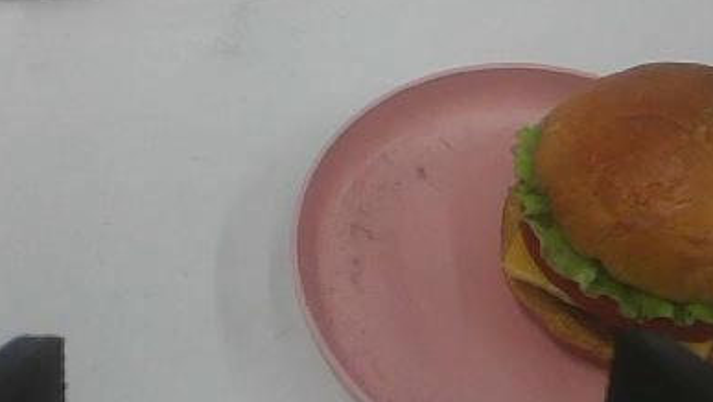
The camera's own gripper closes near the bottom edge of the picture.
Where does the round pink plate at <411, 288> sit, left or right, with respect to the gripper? Right
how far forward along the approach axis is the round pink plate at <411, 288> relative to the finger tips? 24cm
